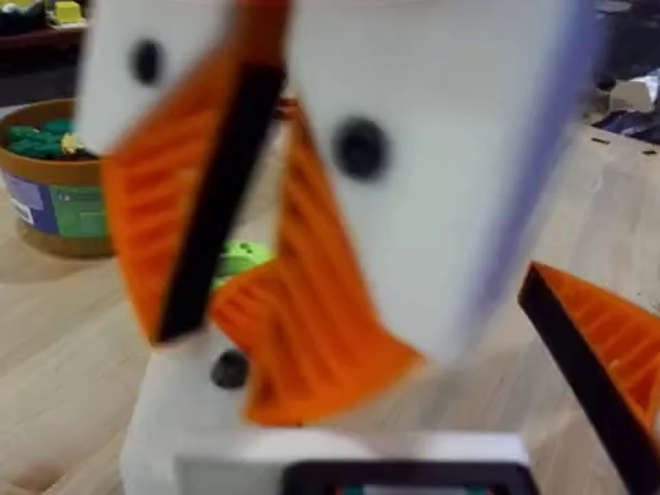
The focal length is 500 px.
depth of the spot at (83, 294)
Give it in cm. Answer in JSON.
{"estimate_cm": 39.3}
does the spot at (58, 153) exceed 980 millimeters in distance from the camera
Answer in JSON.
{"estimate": false}
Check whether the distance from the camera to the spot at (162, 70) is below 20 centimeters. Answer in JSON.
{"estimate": true}
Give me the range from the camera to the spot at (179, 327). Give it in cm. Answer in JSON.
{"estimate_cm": 13.8}
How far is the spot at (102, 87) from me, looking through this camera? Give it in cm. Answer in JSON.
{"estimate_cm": 12.3}
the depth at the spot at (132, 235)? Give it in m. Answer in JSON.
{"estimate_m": 0.131}
